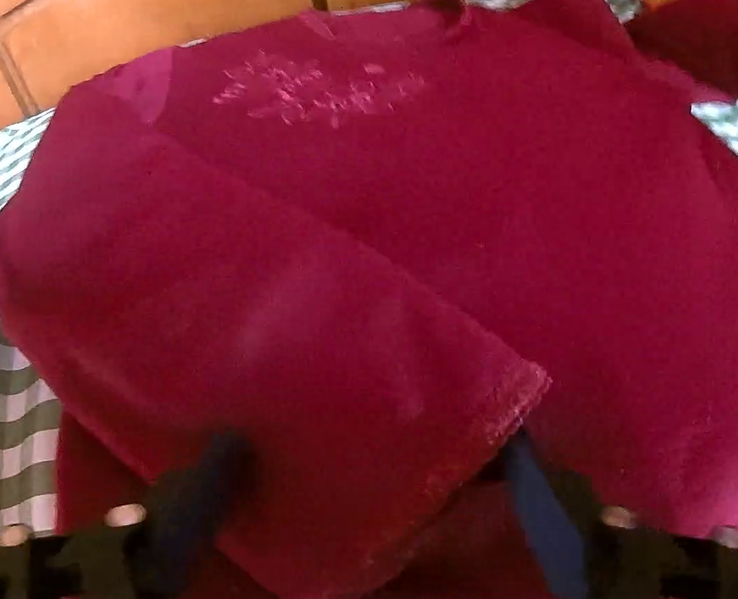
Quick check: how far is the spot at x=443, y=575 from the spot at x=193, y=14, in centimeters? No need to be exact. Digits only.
55
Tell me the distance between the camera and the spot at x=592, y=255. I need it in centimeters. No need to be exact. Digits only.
15
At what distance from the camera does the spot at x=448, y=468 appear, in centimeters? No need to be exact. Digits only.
10
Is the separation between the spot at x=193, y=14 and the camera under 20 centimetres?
No.
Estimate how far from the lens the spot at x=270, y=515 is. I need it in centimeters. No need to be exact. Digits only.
10
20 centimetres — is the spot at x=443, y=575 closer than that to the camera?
Yes.
